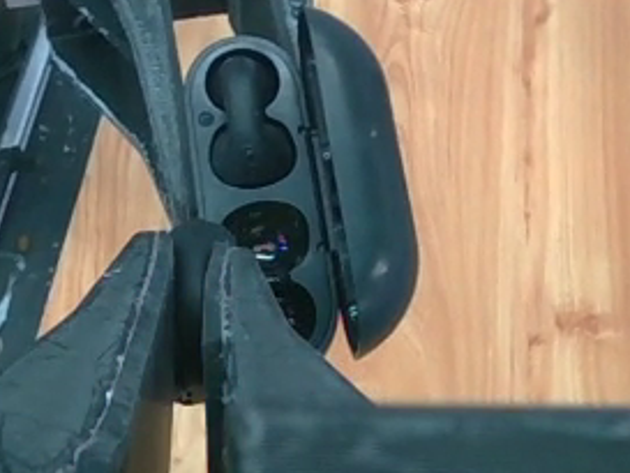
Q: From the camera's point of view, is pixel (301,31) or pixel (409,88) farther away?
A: pixel (409,88)
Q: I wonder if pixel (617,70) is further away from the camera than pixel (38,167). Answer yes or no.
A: yes
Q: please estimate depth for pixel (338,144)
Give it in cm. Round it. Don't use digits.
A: seventeen centimetres
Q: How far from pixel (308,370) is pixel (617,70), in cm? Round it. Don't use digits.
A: sixty centimetres
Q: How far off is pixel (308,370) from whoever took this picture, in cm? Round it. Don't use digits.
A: nine centimetres
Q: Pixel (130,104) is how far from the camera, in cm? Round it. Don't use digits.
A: twenty-three centimetres
